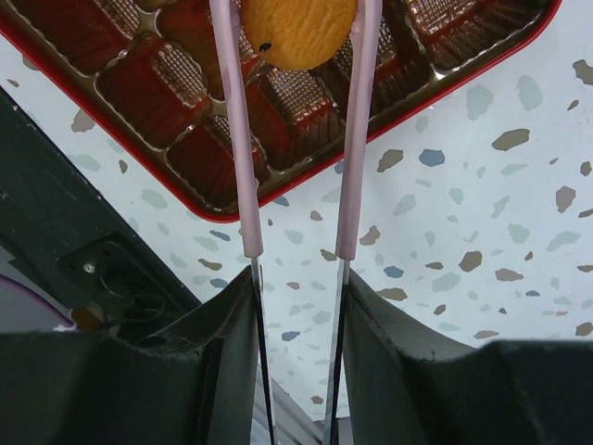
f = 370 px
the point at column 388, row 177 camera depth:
23.7 centimetres
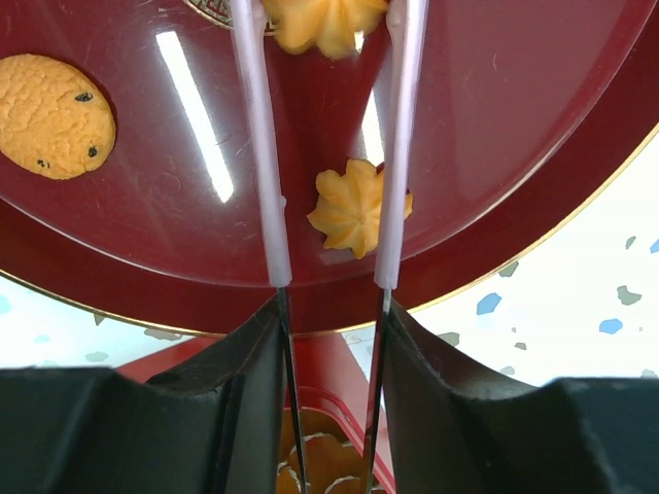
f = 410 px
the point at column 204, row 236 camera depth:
17.3 centimetres
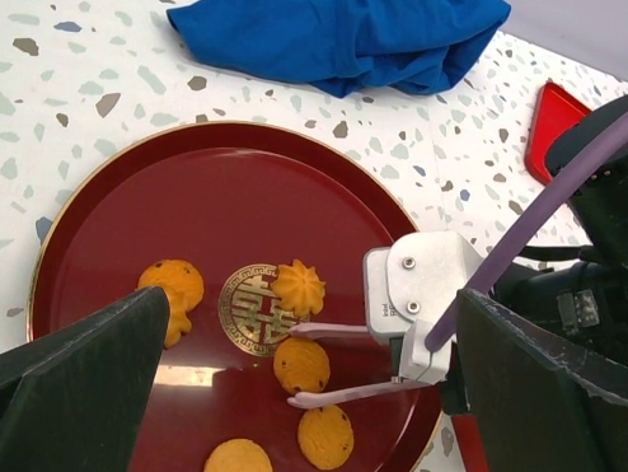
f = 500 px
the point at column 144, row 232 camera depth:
36.0 centimetres
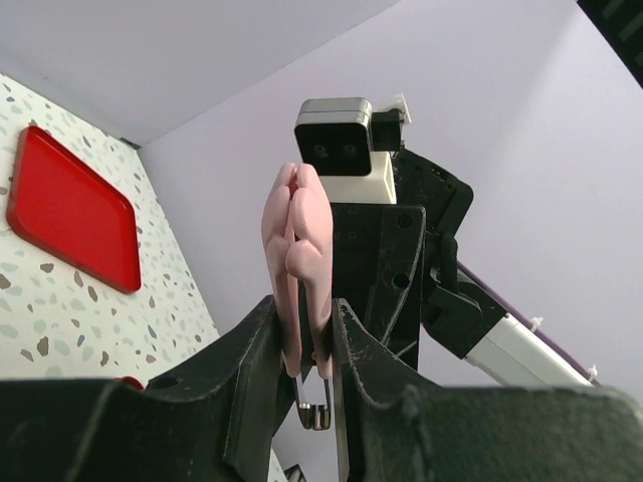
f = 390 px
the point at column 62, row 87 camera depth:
60.3 centimetres
